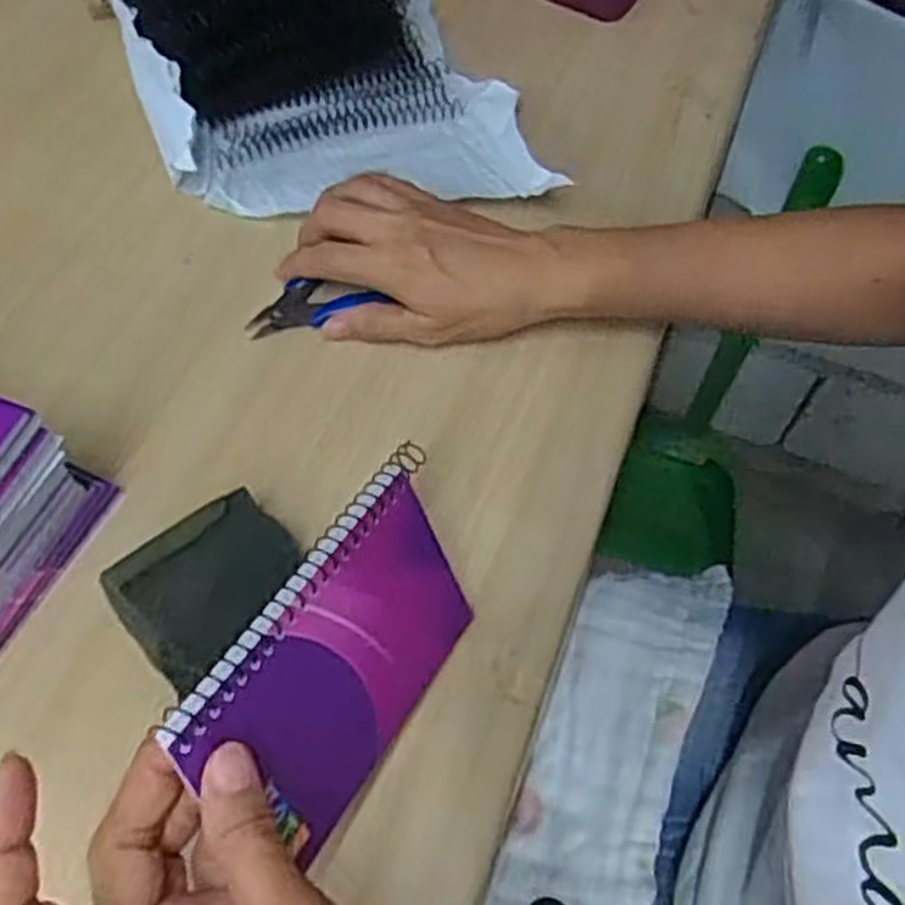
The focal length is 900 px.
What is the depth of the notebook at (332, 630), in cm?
32.7
